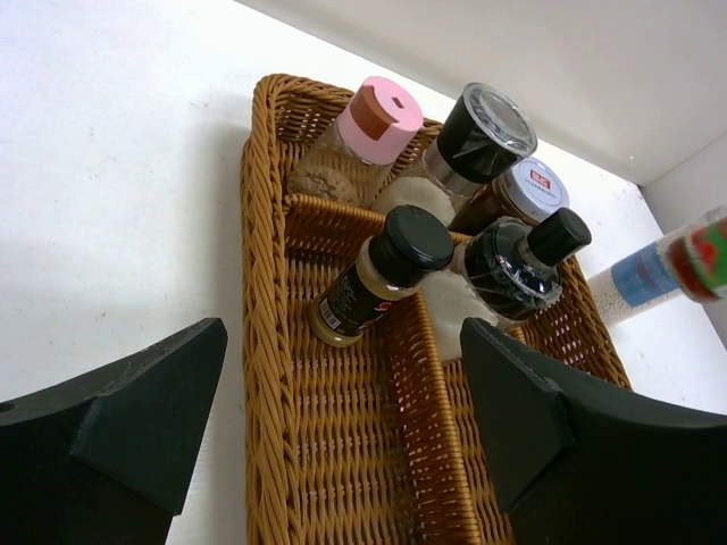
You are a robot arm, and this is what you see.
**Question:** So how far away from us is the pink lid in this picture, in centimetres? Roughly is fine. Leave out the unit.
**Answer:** 27

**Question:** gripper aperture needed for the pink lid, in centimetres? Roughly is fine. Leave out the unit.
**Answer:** 4

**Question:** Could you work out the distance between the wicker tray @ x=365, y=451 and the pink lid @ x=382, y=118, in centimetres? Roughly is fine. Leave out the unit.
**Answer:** 20

